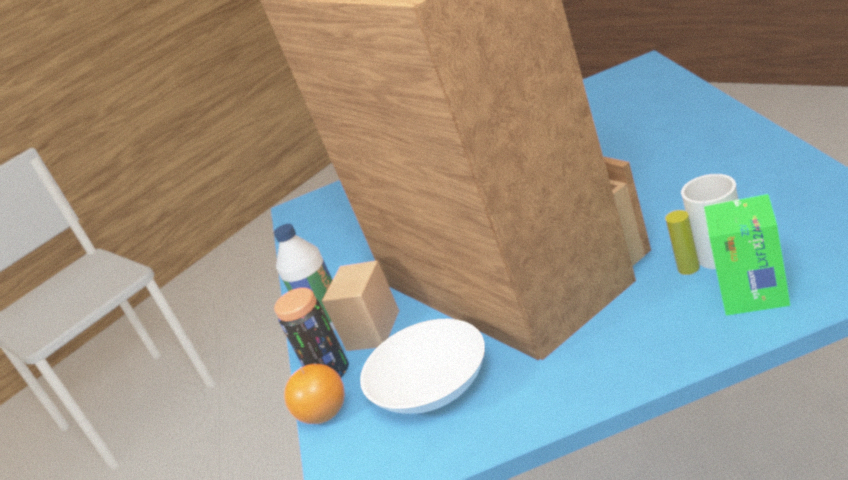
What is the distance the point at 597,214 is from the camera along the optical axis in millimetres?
1131

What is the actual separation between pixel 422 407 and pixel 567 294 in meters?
0.23

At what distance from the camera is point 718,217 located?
1057mm

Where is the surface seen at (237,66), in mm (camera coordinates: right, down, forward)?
(-773, -719, 3713)

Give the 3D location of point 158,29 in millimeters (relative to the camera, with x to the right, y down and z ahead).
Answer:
(-1024, -812, 3455)

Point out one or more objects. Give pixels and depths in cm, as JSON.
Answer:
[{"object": "box", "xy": [747, 255], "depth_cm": 103.7}, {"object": "bowl", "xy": [423, 366], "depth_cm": 119.9}]

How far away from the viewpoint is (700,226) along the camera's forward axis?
1144 millimetres

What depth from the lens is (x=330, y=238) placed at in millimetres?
1609

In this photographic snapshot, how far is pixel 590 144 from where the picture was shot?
109.4 centimetres

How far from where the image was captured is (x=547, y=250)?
1.09 m

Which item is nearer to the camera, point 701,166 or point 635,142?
point 701,166

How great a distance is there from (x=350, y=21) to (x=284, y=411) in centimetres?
184.1

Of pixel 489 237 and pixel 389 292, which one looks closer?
pixel 489 237

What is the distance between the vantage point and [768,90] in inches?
130.33

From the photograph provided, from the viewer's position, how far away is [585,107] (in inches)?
42.30

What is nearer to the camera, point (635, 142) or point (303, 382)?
point (303, 382)

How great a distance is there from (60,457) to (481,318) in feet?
7.06

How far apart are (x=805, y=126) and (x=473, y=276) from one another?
2.27 meters
